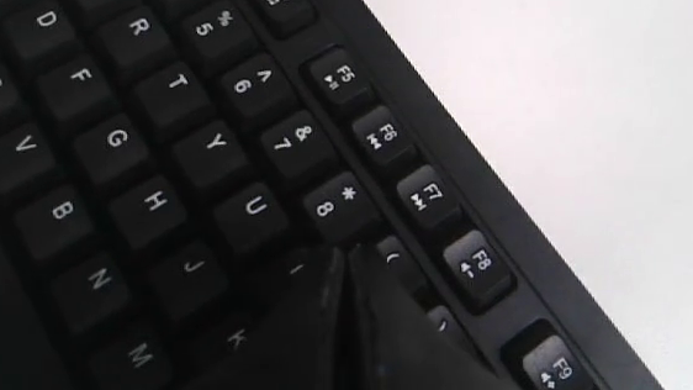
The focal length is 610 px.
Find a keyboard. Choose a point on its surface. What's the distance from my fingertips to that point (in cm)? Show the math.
Where the fingertips would meet: at (344, 323), depth ≈ 12.0 cm
Keyboard: at (172, 117), depth ≈ 15.0 cm
Forward = object depth - fingertip depth = 15.0 - 12.0 = 3.0 cm
Right of the fingertips ≈ -4.2 cm
Down from the fingertips ≈ -4.2 cm
Total distance = √(forward² + right² + down²) = √(3.0² + (-4.2)² + (-4.2)²) = 6.7 cm
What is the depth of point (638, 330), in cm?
16.5
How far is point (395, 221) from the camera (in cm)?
14.7
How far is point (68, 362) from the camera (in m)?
0.132
